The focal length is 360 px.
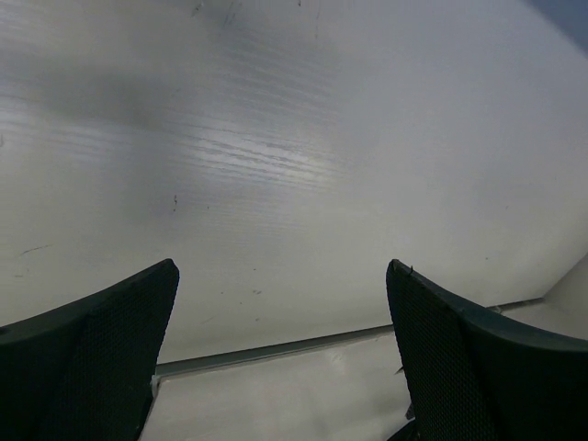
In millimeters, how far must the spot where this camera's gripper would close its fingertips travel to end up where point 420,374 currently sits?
67

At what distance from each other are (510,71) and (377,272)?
0.21m

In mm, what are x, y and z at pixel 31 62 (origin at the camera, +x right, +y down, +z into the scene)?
(-106, -65, 144)

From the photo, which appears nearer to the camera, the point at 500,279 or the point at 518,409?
the point at 518,409

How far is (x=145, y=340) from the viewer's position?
0.12 m

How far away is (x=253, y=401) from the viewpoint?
42.3 centimetres

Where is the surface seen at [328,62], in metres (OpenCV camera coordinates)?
(0.019, -0.091, 0.201)

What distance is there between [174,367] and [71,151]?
21.9 cm

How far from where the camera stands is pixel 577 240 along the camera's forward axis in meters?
0.60

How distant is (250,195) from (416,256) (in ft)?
0.75

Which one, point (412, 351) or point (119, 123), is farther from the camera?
point (119, 123)

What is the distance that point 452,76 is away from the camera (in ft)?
0.82

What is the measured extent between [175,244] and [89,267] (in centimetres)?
5.1

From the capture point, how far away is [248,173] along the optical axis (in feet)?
0.74

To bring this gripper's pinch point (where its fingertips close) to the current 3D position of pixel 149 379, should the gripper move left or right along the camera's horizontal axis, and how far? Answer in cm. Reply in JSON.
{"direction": "left", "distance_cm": 4.2}

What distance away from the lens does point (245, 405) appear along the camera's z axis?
0.42 meters

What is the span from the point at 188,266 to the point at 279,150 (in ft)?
0.34

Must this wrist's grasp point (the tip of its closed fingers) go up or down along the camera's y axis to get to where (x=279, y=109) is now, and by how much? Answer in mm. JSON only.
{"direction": "up", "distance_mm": 82}

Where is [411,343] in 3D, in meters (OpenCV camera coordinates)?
(0.037, 0.038, 0.115)

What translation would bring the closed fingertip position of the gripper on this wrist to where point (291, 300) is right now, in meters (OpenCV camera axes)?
(0.004, 0.055, 0.186)

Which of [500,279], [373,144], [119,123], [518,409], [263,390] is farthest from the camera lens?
[500,279]

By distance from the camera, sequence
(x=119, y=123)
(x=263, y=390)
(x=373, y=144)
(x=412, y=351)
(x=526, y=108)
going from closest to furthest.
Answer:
(x=412, y=351) → (x=119, y=123) → (x=373, y=144) → (x=526, y=108) → (x=263, y=390)

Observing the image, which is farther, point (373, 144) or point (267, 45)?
point (373, 144)

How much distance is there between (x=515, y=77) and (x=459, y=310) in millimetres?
267

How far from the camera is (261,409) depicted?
0.45m

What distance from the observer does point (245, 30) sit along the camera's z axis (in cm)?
17.2

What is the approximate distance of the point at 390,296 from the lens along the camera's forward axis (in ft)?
0.45
